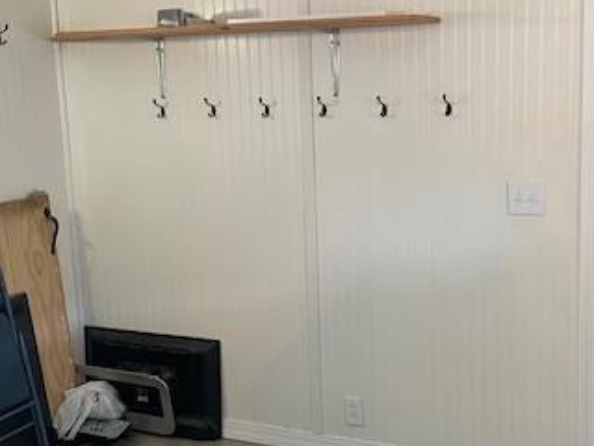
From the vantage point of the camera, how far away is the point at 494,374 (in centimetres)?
342

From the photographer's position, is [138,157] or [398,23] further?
[138,157]

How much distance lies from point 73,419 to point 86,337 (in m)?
0.46

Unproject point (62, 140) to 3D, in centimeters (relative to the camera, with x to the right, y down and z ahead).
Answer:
(-107, -38, 419)

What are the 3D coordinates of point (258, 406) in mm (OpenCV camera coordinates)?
(-165, 799, 3985)

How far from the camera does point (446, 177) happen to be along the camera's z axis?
3390mm

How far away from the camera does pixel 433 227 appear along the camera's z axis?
345 centimetres

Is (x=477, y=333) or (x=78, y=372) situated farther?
(x=78, y=372)

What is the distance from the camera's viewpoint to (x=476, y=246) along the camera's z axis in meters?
3.38

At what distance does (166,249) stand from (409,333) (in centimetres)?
119

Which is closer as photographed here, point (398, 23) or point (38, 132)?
point (398, 23)

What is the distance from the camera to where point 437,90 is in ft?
11.0

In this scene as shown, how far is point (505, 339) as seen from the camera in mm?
3375

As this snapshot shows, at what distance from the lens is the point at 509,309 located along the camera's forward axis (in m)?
3.35

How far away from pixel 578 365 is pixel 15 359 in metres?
2.21

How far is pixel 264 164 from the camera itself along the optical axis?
3.77m

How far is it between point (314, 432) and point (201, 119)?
1.41 meters

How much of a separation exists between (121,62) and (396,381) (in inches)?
71.5

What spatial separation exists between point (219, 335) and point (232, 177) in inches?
27.9

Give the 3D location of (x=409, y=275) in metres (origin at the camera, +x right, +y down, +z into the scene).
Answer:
(0.44, 0.21, 3.53)

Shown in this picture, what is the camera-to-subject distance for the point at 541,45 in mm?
3144
